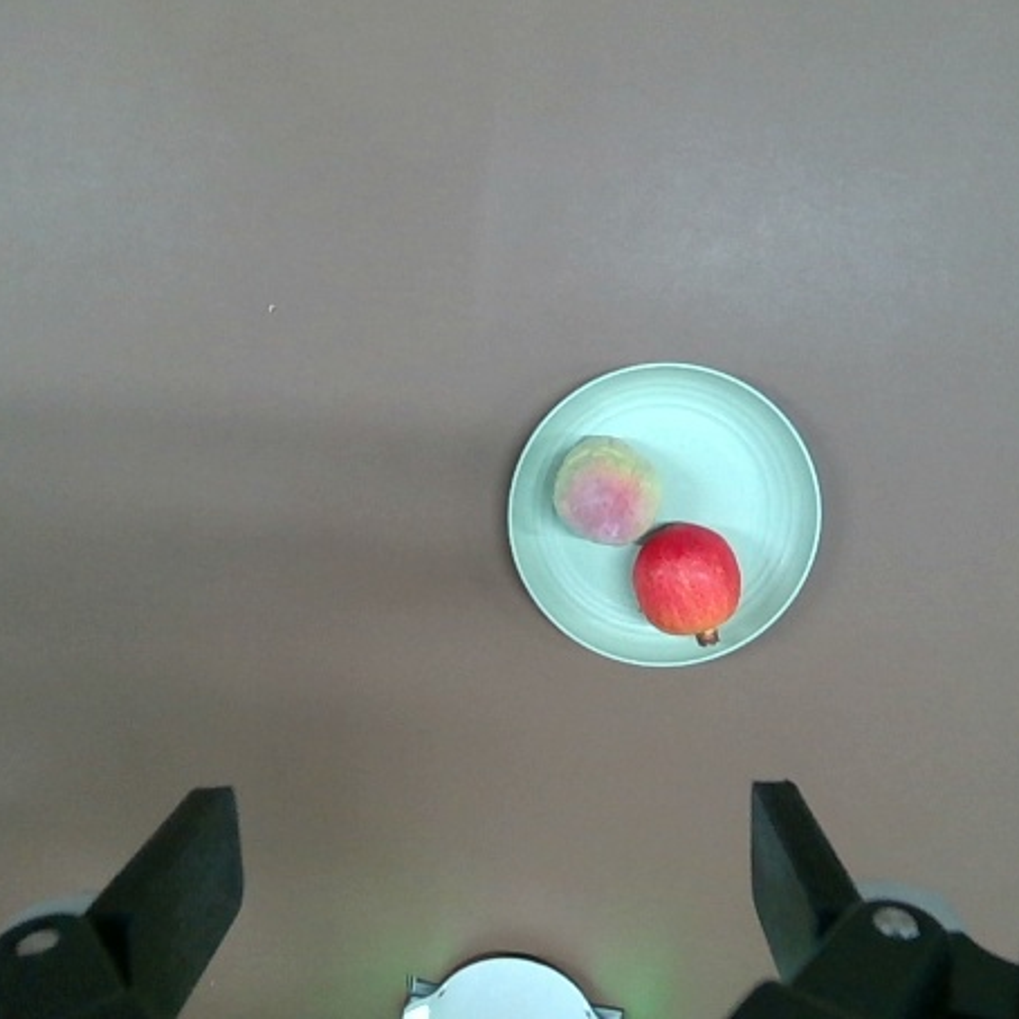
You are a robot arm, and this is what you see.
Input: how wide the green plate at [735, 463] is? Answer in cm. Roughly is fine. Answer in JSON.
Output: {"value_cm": 23}
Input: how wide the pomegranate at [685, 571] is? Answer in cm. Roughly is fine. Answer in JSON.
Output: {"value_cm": 7}
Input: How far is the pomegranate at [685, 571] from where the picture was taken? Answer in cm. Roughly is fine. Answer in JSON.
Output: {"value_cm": 60}
